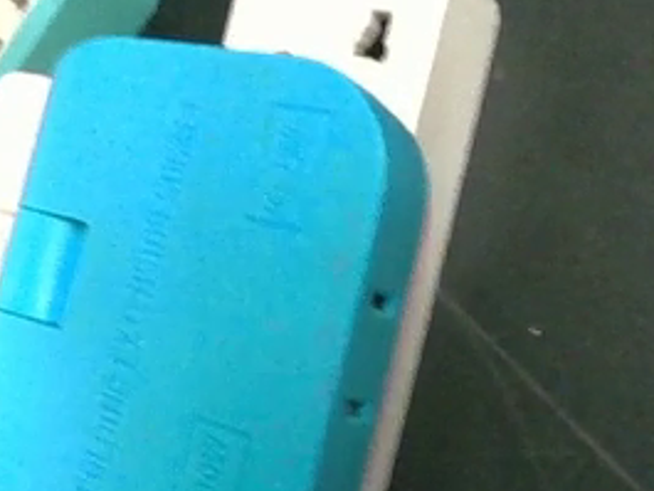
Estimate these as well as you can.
1. Estimate the distance between the camera and pixel (x=566, y=275). In centimeters, please.
About 20.4 cm.
2. Estimate how far from the lens the long white plastic socket strip located at (x=396, y=72) is. In centimeters, please.
About 19.1 cm.
3. What depth does the camera see the chunky blue plastic plug located at (x=188, y=317) at, in centimeters?
About 11.5 cm.
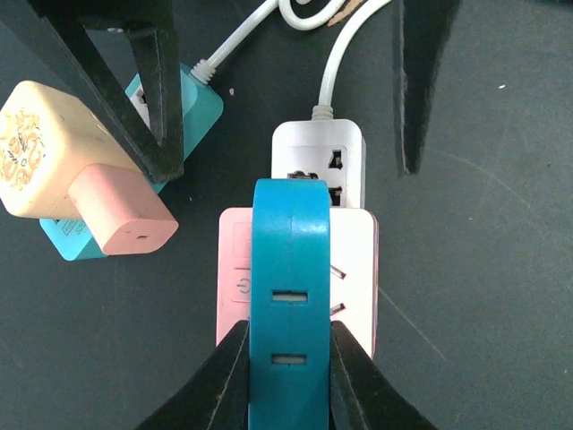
4. Estimate the distance between the camera and the white socket strip located at (x=319, y=160). In centimeters, please.
About 18.5 cm.
5. Estimate how far from the lens the teal socket located at (x=192, y=103) is. In centimeters, please.
About 21.5 cm.
6. What depth does the camera see the blue plug located at (x=288, y=269) at, in centimeters?
About 7.4 cm.
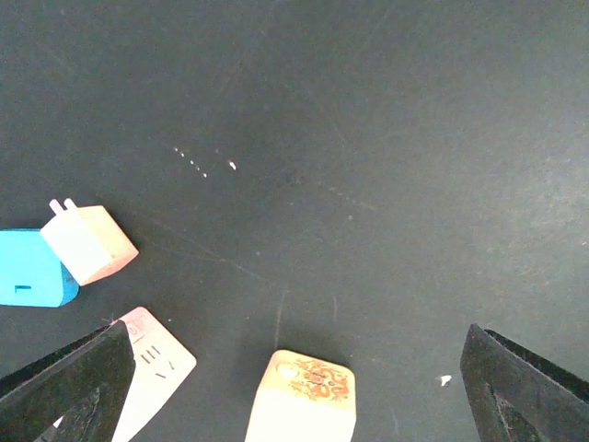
7. Estimate the distance between the camera and pixel (x=262, y=265). In centimeters, please.
About 24.9 cm.
8. Estimate how far from the lens pixel (x=284, y=28) is. In centimeters, please.
About 22.8 cm.
9. What depth does the camera see the pale two-prong adapter located at (x=88, y=241) at, in centimeters?
About 22.5 cm.
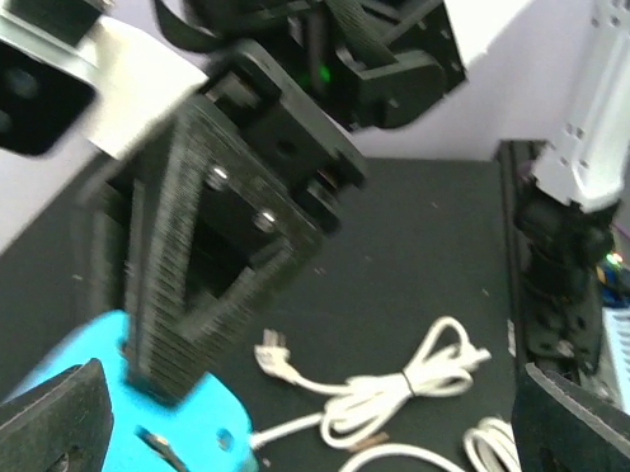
10. Estimate the distance between the camera and the adapter located at (x=149, y=430). In centimeters, please.
About 11.6 cm.
11. Estimate how far from the lens pixel (x=578, y=152) is. In centimeters, please.
About 41.0 cm.
12. What depth does the camera see pixel (x=26, y=249) at, in centimeters?
About 73.6 cm.
